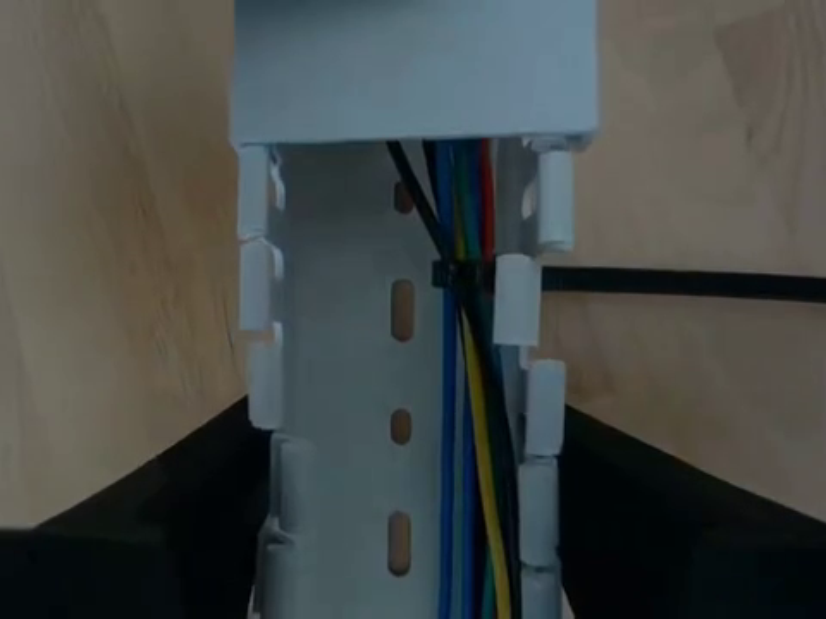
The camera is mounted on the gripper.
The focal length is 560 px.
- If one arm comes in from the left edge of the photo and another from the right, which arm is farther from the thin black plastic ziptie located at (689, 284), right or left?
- left
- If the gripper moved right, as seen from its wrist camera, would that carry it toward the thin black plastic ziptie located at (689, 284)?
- yes
